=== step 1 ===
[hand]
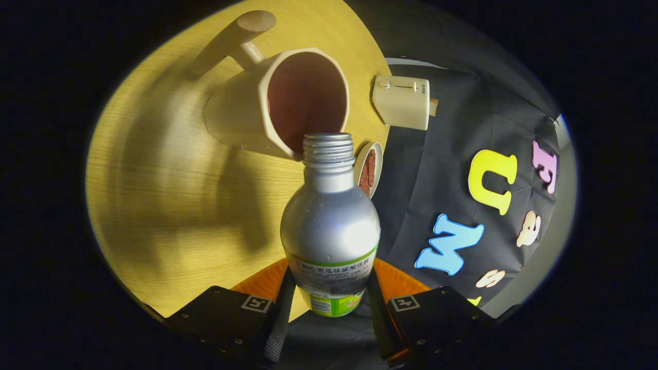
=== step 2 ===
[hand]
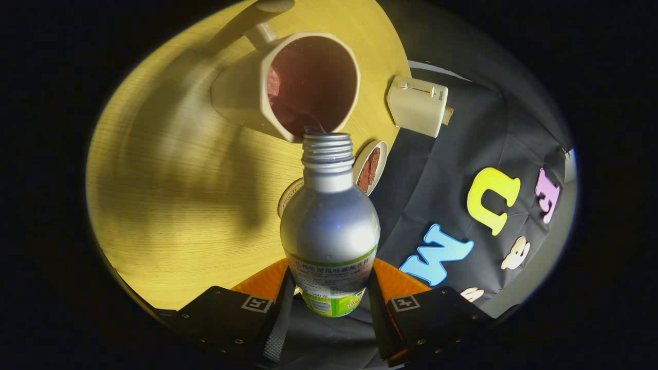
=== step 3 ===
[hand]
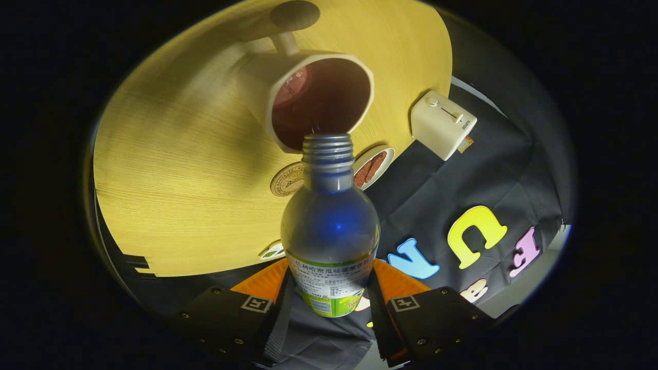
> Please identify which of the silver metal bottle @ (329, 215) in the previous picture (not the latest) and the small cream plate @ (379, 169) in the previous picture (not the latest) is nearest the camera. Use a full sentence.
Between the small cream plate @ (379, 169) in the previous picture (not the latest) and the silver metal bottle @ (329, 215) in the previous picture (not the latest), the nearer to the camera turns out to be the silver metal bottle.
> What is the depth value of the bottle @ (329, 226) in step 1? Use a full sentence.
The estimated depth of the bottle @ (329, 226) in step 1 from the camera is 0.081 meters.
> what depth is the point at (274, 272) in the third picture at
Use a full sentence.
Relative to the camera, the point at (274, 272) in the third picture sits at a depth of 0.110 meters.
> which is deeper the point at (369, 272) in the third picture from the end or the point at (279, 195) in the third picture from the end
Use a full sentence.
Of the point at (369, 272) in the third picture from the end and the point at (279, 195) in the third picture from the end, the camera is farther from the point at (279, 195) in the third picture from the end.
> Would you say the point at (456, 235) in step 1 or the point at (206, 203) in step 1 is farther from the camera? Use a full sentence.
Of the point at (456, 235) in step 1 and the point at (206, 203) in step 1, the one farther from the camera is the point at (456, 235) in step 1.
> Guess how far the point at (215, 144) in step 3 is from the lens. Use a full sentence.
The point at (215, 144) in step 3 lies at roughly 0.172 meters from the camera.
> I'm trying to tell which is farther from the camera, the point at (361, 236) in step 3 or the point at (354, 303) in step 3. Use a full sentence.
Between the point at (361, 236) in step 3 and the point at (354, 303) in step 3, the one lying at greater depth is the point at (354, 303) in step 3.
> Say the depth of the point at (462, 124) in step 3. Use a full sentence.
The camera is separated from the point at (462, 124) in step 3 by 0.305 meters.
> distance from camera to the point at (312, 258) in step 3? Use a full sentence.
The point at (312, 258) in step 3 sits 0.085 meters from the camera.
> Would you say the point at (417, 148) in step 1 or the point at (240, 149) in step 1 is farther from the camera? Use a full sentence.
Checking the point at (417, 148) in step 1 against the point at (240, 149) in step 1, the farther from the camera turns out to be the point at (417, 148) in step 1.
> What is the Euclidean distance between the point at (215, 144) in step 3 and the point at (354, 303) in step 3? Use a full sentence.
Measured point to point, the point at (215, 144) in step 3 and the point at (354, 303) in step 3 are 0.262 meters apart.
